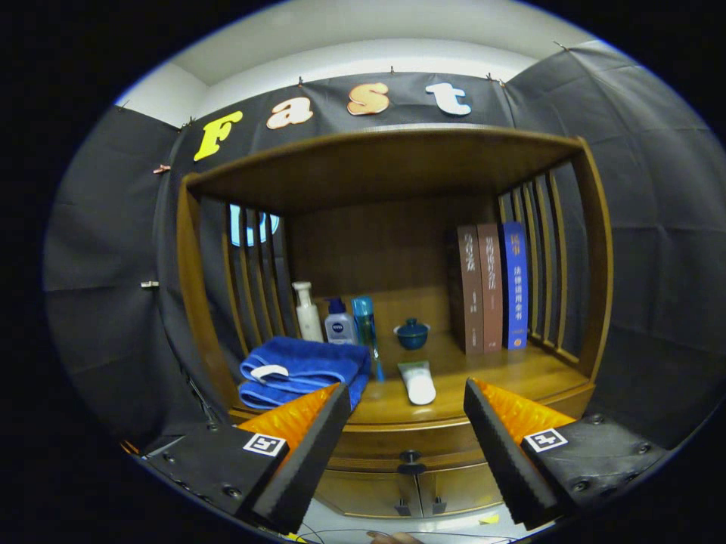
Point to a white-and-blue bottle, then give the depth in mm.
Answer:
(339,323), 501 mm

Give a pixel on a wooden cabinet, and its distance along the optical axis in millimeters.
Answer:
(581, 249), 664 millimeters

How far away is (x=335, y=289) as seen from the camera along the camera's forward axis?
0.62 metres

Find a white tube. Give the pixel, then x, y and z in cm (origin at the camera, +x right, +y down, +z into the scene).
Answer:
[417, 384], at (7.2, 18.2, 30.9)

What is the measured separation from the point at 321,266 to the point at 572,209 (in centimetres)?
94.4

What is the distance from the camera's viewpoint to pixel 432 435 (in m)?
0.23

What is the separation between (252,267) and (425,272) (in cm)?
39.6

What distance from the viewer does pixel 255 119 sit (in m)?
0.96

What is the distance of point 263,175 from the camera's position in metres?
0.32

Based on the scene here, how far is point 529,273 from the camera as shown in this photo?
15.71 inches

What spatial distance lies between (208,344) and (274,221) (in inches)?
16.12

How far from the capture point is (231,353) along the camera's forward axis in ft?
3.40

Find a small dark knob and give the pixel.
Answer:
[411,457]

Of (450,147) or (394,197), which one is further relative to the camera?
(394,197)

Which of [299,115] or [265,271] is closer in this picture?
[265,271]

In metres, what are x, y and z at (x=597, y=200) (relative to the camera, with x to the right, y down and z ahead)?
(0.296, -0.115, 0.198)

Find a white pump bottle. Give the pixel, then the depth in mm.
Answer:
[308, 312], 494 mm

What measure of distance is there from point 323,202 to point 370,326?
12.73 inches

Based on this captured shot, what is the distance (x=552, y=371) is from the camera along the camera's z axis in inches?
10.48

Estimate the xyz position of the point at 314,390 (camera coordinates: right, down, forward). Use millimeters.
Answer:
(-70, 175, 287)

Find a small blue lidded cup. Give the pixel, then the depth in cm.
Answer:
(412, 333), 47.1 cm

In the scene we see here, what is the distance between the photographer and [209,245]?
98.8 cm

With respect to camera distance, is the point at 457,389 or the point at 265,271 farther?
the point at 265,271
